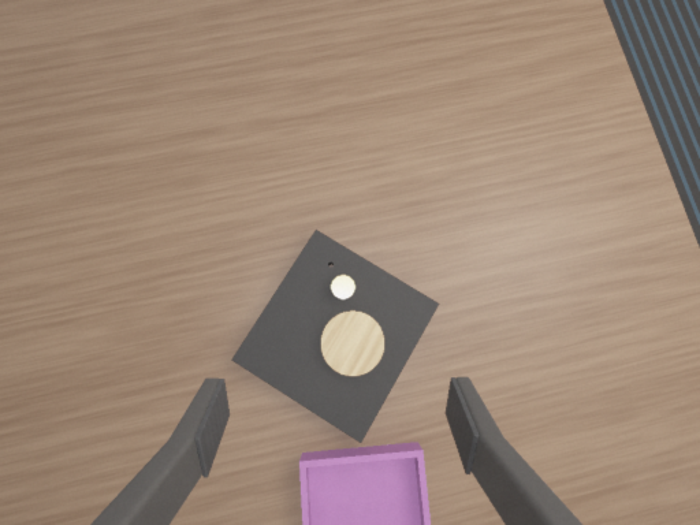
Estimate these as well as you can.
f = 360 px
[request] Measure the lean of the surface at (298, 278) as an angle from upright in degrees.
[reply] 90 deg.
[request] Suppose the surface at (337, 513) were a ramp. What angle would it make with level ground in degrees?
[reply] 0 deg.
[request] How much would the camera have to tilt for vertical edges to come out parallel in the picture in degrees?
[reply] 80 deg.
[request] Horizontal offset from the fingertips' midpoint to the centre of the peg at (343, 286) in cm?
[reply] 5.3 cm.
